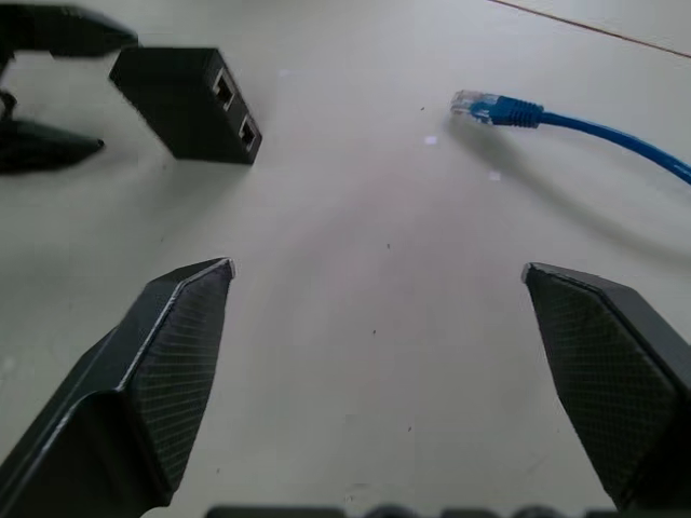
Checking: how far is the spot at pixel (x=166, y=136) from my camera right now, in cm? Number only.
21.3
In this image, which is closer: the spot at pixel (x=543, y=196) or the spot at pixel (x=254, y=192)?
spot at pixel (x=543, y=196)
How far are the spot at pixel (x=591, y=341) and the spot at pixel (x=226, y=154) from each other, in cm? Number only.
19.0
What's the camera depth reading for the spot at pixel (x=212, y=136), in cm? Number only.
20.7
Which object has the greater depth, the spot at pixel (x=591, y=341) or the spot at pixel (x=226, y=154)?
spot at pixel (x=226, y=154)
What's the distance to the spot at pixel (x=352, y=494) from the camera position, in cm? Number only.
13.7
